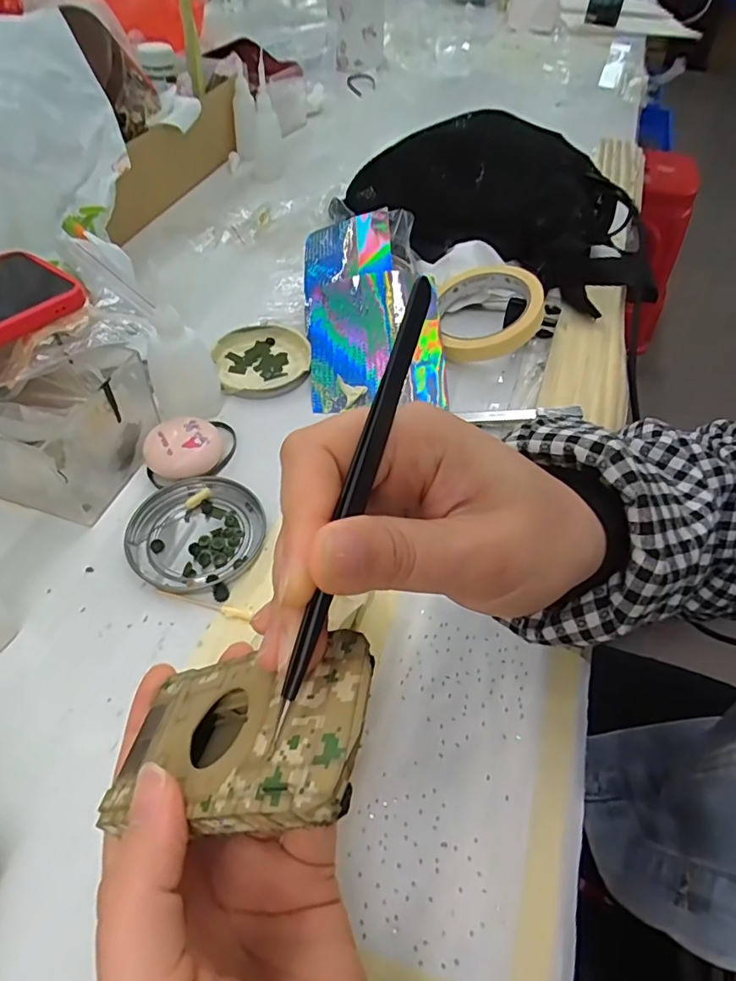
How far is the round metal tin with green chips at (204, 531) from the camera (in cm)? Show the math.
Opposite edges: (124, 538), (265, 538)
Actual size across the line of sight ≈ 8.5 cm
Apparent size = 265 − 124 = 141 px
Focal length ≈ 530 px
Depth = focal length × actual size / apparent size = 530 × 8.5 / 141 = 32.0 cm
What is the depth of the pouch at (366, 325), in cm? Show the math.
Opposite edges: (369, 212), (369, 407)
Actual size across the line of sight ≈ 15.6 cm
Apparent size = 407 − 212 = 195 px
Depth = focal length × actual size / apparent size = 530 × 15.6 / 195 = 42.4 cm
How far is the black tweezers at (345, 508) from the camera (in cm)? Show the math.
Opposite edges: (427, 278), (273, 742)
Actual size across the line of sight ≈ 13.8 cm
Apparent size = √((427 − 273)² + (742 − 278)²) = 489 px
Depth = focal length × actual size / apparent size = 530 × 13.8 / 489 = 15.0 cm
